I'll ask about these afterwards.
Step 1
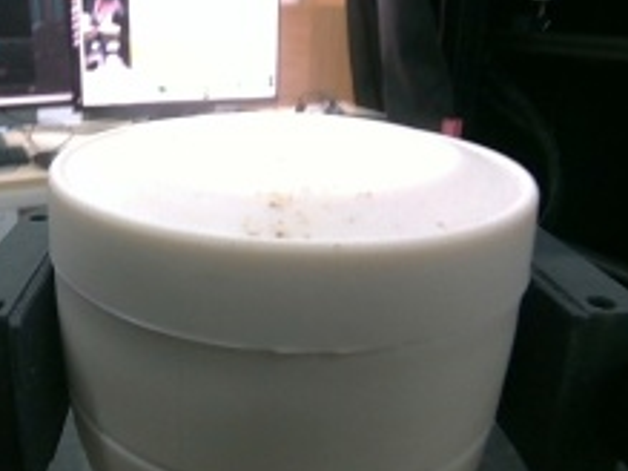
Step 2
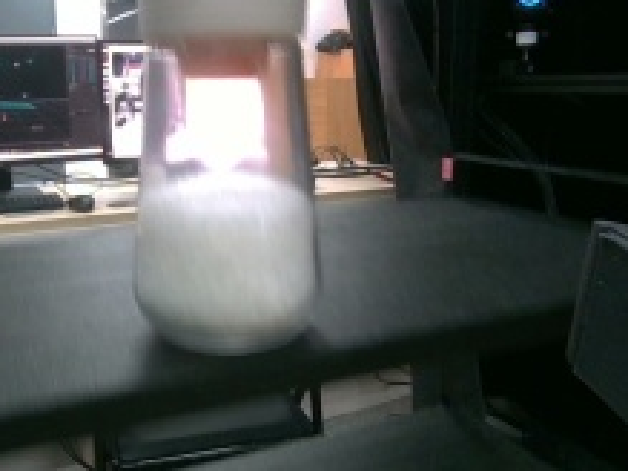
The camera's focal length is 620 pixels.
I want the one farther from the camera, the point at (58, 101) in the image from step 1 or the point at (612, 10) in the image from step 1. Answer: the point at (58, 101) in the image from step 1
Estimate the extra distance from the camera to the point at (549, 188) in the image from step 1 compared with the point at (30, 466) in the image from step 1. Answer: about 1.40 m
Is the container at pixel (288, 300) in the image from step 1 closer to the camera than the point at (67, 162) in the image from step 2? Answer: yes
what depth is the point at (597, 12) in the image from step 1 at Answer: about 1.29 m
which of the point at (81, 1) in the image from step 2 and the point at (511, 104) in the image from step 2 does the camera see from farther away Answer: the point at (81, 1) in the image from step 2
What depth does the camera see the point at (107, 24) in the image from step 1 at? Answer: about 1.52 m
